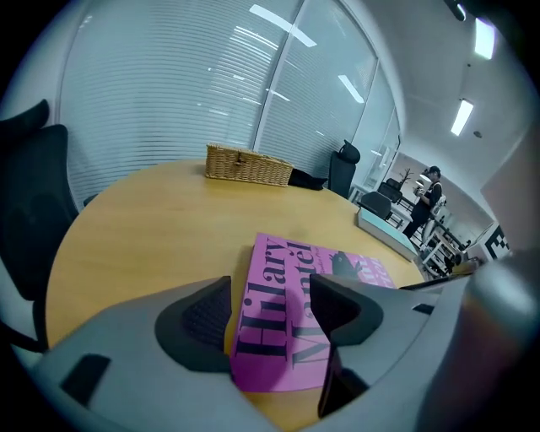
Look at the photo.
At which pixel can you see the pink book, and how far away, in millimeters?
[287, 261], 146 millimeters
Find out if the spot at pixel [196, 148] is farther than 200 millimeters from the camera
Yes
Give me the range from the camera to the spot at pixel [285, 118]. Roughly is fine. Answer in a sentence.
In this image, the depth of the spot at pixel [285, 118] is roughly 667 millimeters.
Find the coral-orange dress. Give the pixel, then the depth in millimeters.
I can't see the coral-orange dress here.
